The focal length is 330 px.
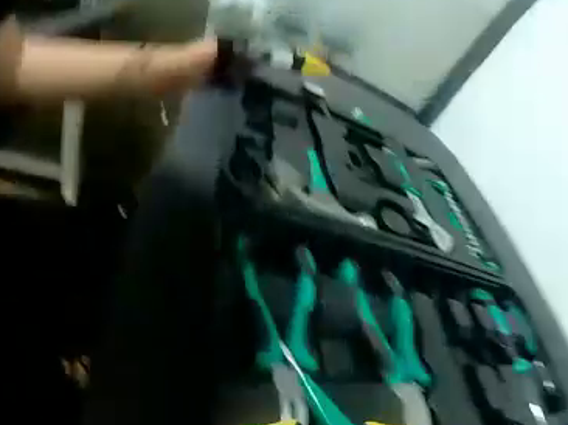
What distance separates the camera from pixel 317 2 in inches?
32.18

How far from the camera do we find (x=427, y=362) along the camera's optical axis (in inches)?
7.52

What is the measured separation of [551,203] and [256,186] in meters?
0.629

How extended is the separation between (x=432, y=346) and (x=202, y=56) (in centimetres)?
44.6

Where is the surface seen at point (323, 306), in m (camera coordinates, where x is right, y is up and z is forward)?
(0.024, -0.058, 0.196)

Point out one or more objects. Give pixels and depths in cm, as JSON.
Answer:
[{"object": "toolbox", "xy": [199, 290], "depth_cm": 17.3}]

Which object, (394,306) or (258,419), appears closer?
(258,419)

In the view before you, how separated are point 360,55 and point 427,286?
87.7 centimetres

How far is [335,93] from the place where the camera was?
26.25 inches

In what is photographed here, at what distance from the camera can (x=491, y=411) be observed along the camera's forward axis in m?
0.173

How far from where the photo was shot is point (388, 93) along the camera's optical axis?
1009 millimetres

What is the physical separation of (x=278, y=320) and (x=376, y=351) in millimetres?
66

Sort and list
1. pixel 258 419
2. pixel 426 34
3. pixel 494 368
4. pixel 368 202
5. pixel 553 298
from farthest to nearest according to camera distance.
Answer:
pixel 426 34, pixel 553 298, pixel 368 202, pixel 494 368, pixel 258 419

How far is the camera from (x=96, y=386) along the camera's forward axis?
0.123 metres

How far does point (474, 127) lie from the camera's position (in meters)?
0.811

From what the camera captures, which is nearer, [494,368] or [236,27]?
[494,368]

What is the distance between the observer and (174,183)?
241 mm

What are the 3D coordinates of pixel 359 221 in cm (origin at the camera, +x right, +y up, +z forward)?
(6.6, -0.7, 28.4)
